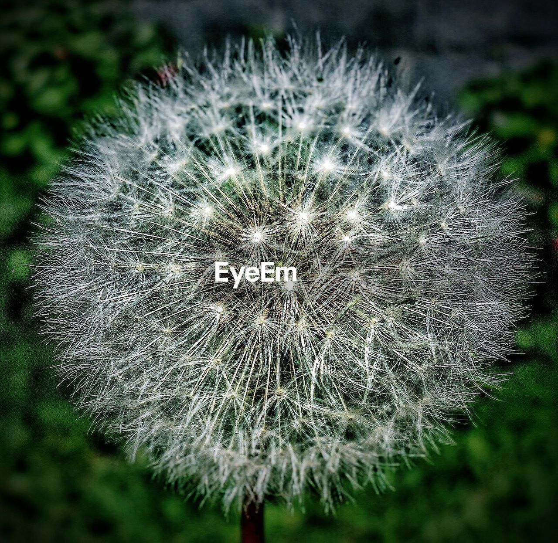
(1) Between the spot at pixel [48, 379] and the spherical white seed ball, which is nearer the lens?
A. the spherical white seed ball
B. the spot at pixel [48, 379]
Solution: A
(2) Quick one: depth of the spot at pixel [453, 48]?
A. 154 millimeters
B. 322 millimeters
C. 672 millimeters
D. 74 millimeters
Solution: D
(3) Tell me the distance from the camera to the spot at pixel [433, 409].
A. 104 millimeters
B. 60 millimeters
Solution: B
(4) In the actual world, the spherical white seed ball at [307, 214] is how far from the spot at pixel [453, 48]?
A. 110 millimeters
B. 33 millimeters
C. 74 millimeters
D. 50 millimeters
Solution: B
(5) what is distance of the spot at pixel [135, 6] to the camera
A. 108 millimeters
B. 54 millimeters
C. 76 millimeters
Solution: C
